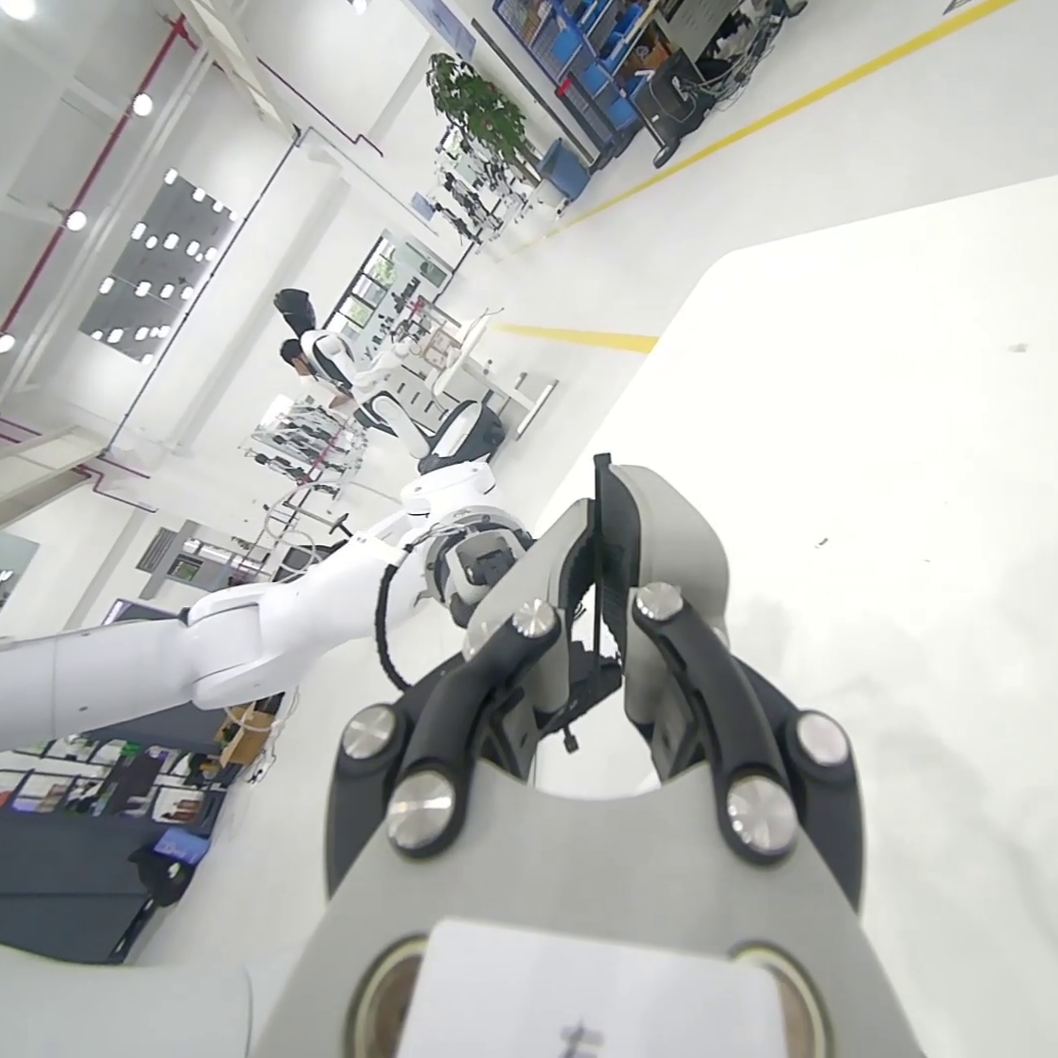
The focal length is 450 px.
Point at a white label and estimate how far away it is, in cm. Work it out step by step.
Position in the image: (497, 990)
Endpoints: (416, 988), (775, 988)
Span in the image = 775 - 416 = 359 px
Real span: about 3.6 cm
Distance = focal length * real span / span in the image = 450 * 3.6 / 359 = 4.5 cm
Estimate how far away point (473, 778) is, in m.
0.064
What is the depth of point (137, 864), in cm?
335.5
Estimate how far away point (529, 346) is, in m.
3.812
